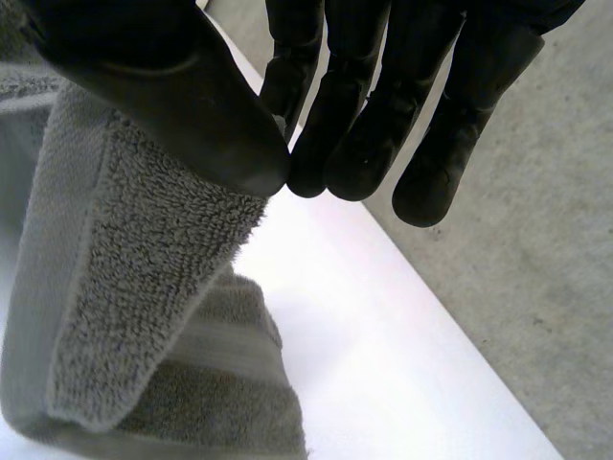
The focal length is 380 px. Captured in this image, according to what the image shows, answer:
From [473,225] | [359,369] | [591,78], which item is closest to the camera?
[359,369]

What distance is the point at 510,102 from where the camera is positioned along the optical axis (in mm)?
568

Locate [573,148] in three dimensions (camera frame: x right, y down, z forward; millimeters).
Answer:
(381, -111, 527)

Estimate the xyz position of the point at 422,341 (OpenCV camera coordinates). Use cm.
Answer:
(16.9, 16.2, 53.2)

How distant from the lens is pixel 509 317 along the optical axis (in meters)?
0.60

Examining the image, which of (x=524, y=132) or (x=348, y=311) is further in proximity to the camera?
(x=524, y=132)

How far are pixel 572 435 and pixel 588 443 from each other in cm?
1.9

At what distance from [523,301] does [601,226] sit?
15.2 centimetres

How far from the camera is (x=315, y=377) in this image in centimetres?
36.8

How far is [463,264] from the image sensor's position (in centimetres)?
63.3

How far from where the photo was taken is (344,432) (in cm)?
34.3

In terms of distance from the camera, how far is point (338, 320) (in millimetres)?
448

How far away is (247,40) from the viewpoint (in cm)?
87.1

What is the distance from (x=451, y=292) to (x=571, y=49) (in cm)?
40.0

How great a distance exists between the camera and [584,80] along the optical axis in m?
0.51

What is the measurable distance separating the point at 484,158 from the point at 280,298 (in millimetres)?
410

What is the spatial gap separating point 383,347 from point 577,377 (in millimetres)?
324

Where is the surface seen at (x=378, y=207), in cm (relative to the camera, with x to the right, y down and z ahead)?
(14.3, -3.7, 71.5)

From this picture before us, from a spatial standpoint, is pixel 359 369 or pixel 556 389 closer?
pixel 359 369

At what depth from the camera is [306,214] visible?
1.850 ft

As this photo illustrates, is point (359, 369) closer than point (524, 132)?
Yes

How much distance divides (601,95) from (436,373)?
1.425ft

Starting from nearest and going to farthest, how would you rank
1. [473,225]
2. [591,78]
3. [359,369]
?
[359,369]
[591,78]
[473,225]
